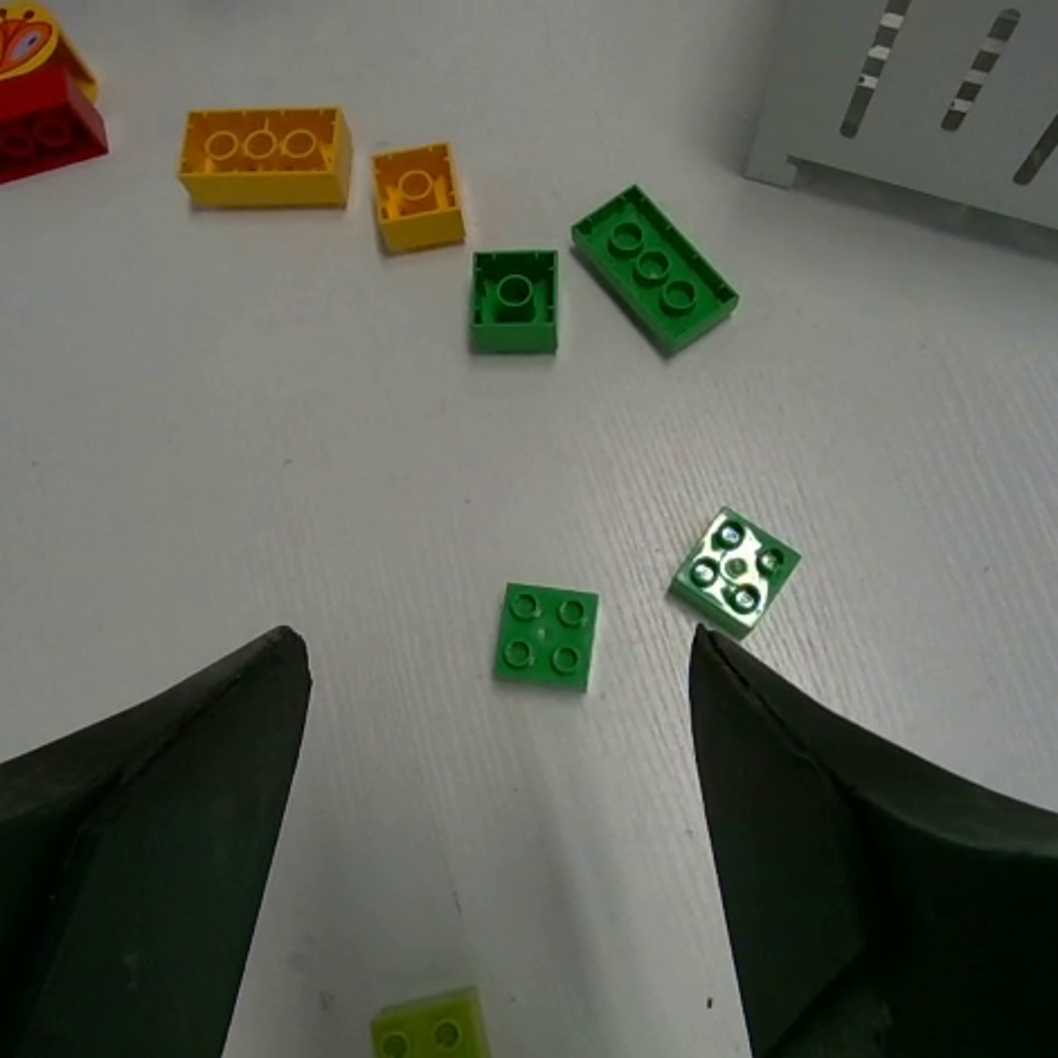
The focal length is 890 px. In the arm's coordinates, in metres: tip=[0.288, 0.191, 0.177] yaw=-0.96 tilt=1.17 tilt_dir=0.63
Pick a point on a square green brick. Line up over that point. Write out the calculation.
Square green brick: at (426, 1041)
Spot straight below the gripper: (535, 734)
Offset right in the image: about -0.033 m
Offset up in the image: about -0.094 m
Image right, in the arm's axes = (cos(yaw), sin(yaw)) = (cos(-0.96), sin(-0.96)) = (0.574, -0.819)
Image up, in the arm's axes = (-sin(yaw), cos(yaw)) = (0.819, 0.574)
Move = offset right * image right + offset up * image up = -0.033 * (0.574, -0.819) + (-0.094) * (0.819, 0.574) = (-0.096, -0.027) m
New position = tip + move = (0.288, 0.191) + (-0.096, -0.027) = (0.192, 0.164) m
Distance to move = sqrt((-0.096)^2 + (-0.027)^2) = 0.100 m
Lined up to begin with (within 0.02 m)? 0.100 >= 0.02, so no
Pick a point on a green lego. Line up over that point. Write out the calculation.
Green lego: at (545, 631)
Spot straight below the gripper: (535, 734)
Offset right in the image: about 0.004 m
Offset up in the image: about 0.033 m
Image right, in the arm's axes = (cos(yaw), sin(yaw)) = (cos(-0.96), sin(-0.96)) = (0.574, -0.819)
Image up, in the arm's axes = (-sin(yaw), cos(yaw)) = (0.819, 0.574)
Move = offset right * image right + offset up * image up = 0.004 * (0.574, -0.819) + 0.033 * (0.819, 0.574) = (0.029, 0.016) m
New position = tip + move = (0.288, 0.191) + (0.029, 0.016) = (0.317, 0.207) m
Distance to move = sqrt(0.029^2 + 0.016^2) = 0.033 m
Lined up to begin with (within 0.02 m)? 0.033 >= 0.02, so no
